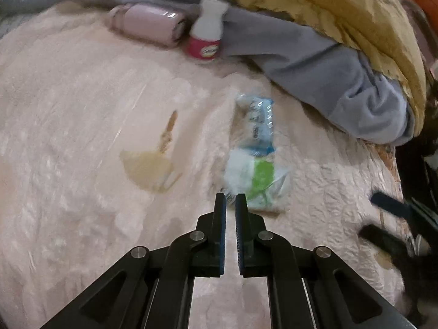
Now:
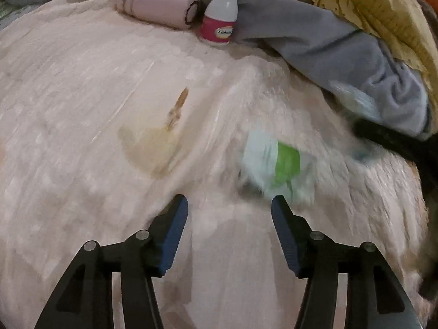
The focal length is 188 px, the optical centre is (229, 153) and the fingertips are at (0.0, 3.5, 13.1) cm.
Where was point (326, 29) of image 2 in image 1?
[306, 46]
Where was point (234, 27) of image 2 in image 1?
[219, 45]
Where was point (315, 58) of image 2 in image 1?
[295, 73]
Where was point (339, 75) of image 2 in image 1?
[318, 89]
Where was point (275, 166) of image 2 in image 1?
[252, 180]
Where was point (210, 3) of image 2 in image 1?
[195, 22]
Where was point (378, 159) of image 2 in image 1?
[355, 166]
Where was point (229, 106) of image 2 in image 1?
[214, 127]
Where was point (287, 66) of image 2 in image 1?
[268, 82]
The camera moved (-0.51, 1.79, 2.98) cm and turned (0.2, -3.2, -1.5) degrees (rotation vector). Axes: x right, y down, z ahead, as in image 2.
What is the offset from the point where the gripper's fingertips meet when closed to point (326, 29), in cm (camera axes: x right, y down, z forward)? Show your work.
Same point in image 1: (306, 46)
Lens distortion: too large to triangulate
Estimated depth ~ 19.4 cm
Right of the camera ~ 13.6 cm
Down from the camera ~ -17.3 cm
From the fingertips = (right, down, depth) - fingertips = (13.6, -17.3, 19.4) - (0.0, 3.5, 13.1) = (13.6, -20.8, 6.3) cm
Between the fingers? no
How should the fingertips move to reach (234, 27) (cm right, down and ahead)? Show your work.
Same point in image 1: (219, 45)
Lens distortion: too large to triangulate
Estimated depth ~ 24.8 cm
Right of the camera ~ 0.9 cm
Down from the camera ~ -19.9 cm
From the fingertips = (right, down, depth) - fingertips = (0.9, -19.9, 24.8) - (0.0, 3.5, 13.1) = (0.9, -23.4, 11.7) cm
Between the fingers? no
